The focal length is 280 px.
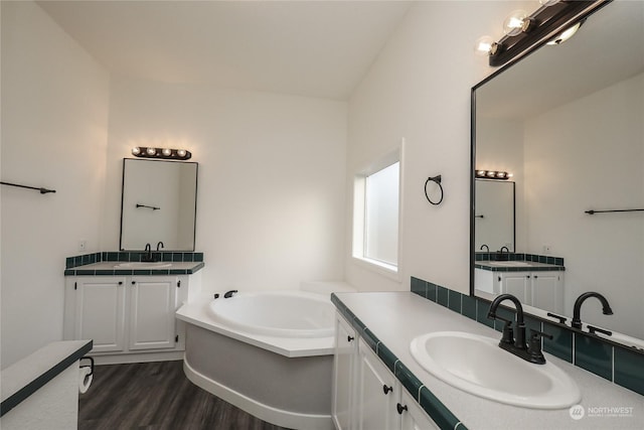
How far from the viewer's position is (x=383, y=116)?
8.06 ft

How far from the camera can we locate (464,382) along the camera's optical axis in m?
0.77

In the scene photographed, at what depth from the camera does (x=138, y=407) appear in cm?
202

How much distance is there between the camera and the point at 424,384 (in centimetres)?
77

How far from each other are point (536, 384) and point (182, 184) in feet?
10.8

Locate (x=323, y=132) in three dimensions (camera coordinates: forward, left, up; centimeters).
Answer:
(351, -2, 102)

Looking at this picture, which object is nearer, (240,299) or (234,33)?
(234,33)

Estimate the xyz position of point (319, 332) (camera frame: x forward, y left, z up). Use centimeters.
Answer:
(199, 2, -82)

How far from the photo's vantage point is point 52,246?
2.38 m

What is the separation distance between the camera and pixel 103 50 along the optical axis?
2.67 m

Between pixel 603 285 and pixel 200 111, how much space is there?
3.55 meters

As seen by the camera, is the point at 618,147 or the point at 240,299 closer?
the point at 618,147

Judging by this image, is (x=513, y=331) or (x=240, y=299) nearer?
(x=513, y=331)

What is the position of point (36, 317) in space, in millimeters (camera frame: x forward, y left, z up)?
(2230, 2235, -804)

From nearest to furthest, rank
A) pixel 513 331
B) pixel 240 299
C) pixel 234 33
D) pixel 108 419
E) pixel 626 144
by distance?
1. pixel 626 144
2. pixel 513 331
3. pixel 108 419
4. pixel 234 33
5. pixel 240 299

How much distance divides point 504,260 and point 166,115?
344cm

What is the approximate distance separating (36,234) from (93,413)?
54.8 inches

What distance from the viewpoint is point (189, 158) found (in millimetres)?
3205

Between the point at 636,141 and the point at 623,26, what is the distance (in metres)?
0.35

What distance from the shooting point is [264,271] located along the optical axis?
3.32m

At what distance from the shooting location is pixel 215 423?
6.17 feet

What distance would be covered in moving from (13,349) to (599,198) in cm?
340

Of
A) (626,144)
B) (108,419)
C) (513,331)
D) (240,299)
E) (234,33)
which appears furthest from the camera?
(240,299)
